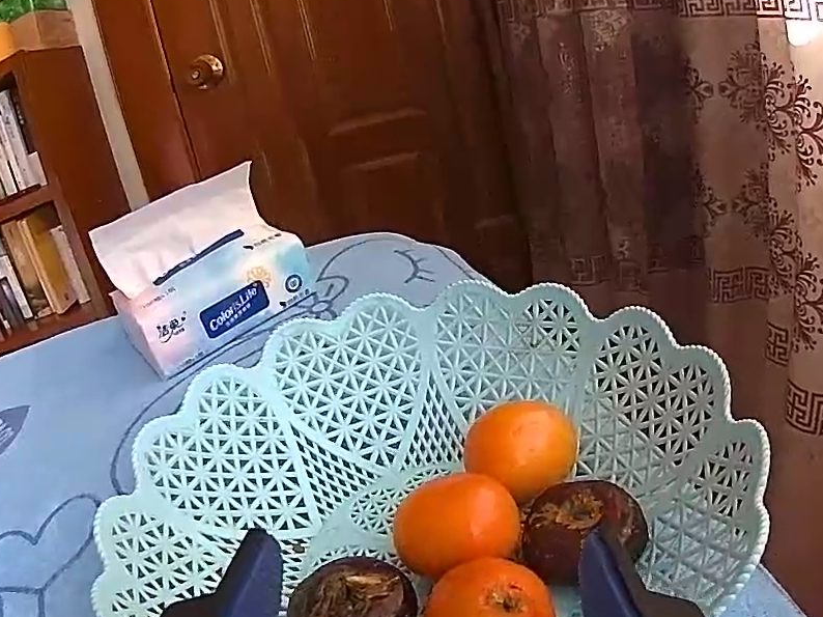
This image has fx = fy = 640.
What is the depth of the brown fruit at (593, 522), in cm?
20.2
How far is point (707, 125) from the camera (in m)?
0.72
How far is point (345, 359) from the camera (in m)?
0.28
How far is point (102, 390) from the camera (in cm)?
39.3
